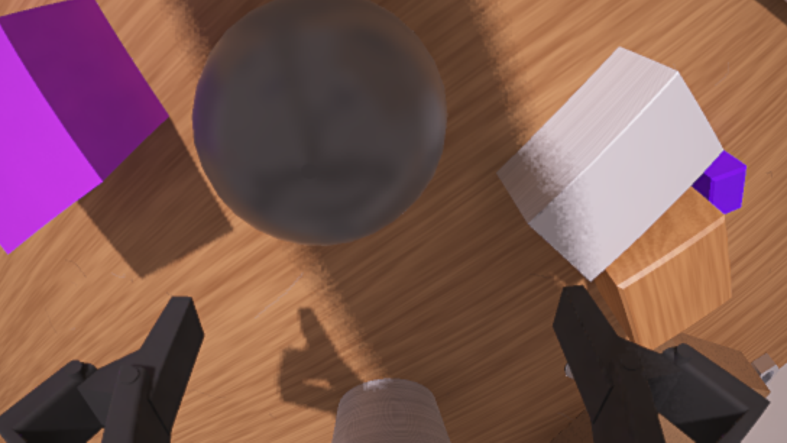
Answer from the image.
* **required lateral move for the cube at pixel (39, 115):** Left
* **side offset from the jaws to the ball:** Left 12 millimeters
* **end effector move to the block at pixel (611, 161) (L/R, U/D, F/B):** Right 70 millimeters, up 30 millimeters, forward 29 millimeters
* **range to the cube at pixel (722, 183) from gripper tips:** 148 millimeters
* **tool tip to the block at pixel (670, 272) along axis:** 20 millimeters
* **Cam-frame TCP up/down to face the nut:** Down
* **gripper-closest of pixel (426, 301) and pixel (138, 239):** Pixel (426, 301)
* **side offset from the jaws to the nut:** Right 282 millimeters
